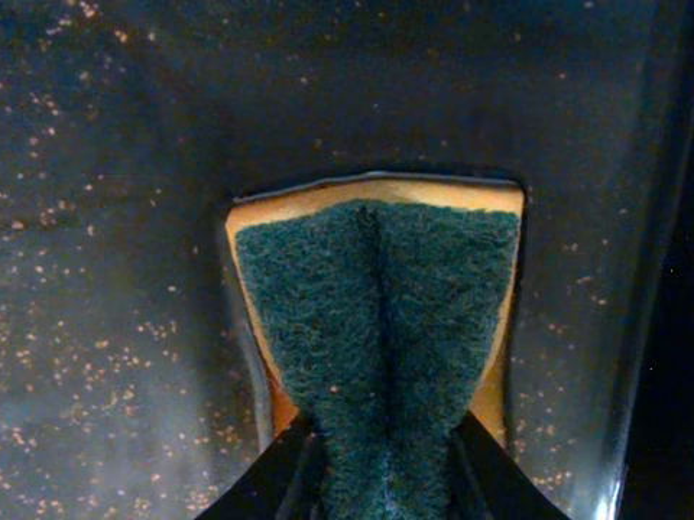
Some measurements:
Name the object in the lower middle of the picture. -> It is a sponge.
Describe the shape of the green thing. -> It is wide at the top and narrows toward the bottom, with a crease down the middle.
What depth would a depth sensor at the camera report for the green-and-orange sponge seen at 382,318? Roughly is fine. Tell me briefly. -> 3 inches or so.
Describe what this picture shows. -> A green-and-orange sponge is being pinched between two dark gripper fingers over a dark, shiny surface scattered with pale specks.
how far the point seen at 91,217 from the spot at 498,361
Roughly is fine. Tell me briefly. -> About 4 inches, straight-line.
